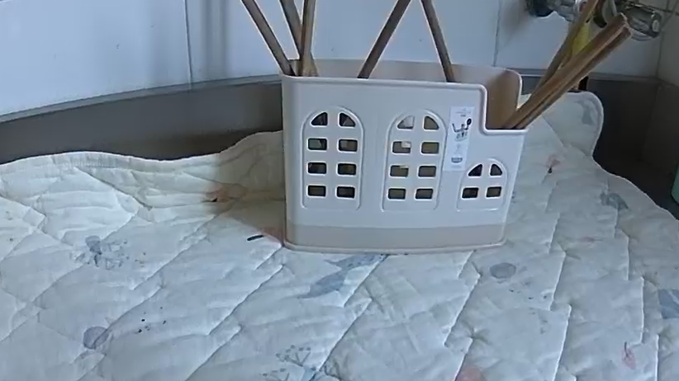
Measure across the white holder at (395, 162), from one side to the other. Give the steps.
True span ≈ 15.6 cm
Opposite edges: (403, 62), (403, 252)
Span in the image = 252 − 62 = 190 px
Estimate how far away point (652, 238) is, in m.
0.410
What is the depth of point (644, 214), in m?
0.449
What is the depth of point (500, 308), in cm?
34.1
